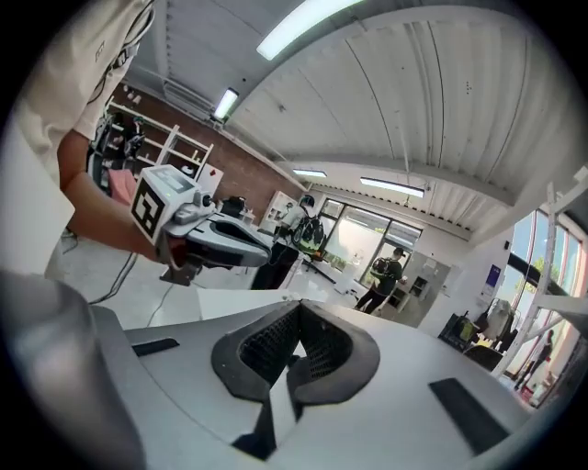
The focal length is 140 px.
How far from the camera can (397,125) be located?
1288 mm

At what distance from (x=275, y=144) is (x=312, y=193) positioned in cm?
265.1

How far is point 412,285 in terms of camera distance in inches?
97.95

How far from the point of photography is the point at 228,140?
10.999ft

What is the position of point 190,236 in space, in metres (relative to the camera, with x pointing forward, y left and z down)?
(0.142, 0.132, 0.003)

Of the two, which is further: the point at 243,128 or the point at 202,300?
the point at 243,128

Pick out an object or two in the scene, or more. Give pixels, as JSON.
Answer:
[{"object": "windows", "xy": [354, 233]}]

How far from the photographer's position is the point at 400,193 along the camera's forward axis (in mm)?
2834

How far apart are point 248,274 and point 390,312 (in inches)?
123.03

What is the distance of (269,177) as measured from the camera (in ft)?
15.50

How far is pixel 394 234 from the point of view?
360.5 cm

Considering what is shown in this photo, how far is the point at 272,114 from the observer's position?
2183mm

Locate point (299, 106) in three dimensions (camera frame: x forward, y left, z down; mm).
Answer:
(1733, 13, -2011)

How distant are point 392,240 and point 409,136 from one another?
9.786 ft

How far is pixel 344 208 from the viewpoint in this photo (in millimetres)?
4880

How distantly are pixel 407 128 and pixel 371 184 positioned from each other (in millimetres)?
1238

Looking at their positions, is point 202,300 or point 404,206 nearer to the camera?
point 202,300

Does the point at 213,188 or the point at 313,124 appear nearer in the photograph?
the point at 313,124
